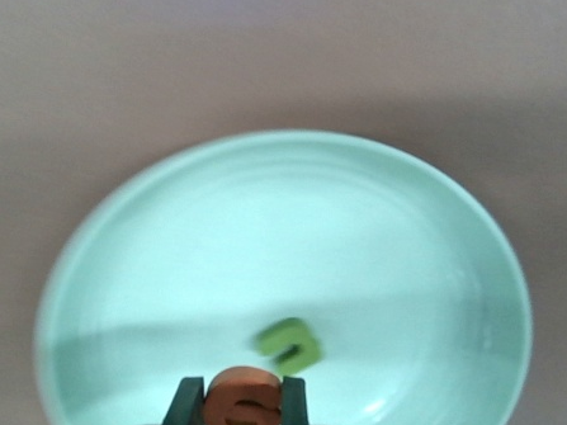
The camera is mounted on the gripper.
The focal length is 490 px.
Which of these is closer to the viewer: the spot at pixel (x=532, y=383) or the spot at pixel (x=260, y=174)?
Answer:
The spot at pixel (x=260, y=174).
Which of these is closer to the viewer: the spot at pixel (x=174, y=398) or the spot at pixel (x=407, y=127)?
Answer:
The spot at pixel (x=174, y=398).
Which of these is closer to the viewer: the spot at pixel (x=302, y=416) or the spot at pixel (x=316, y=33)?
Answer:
The spot at pixel (x=302, y=416).
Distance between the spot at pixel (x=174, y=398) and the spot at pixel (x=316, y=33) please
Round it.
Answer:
About 14 centimetres.
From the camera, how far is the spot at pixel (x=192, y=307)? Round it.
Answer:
About 21 centimetres.
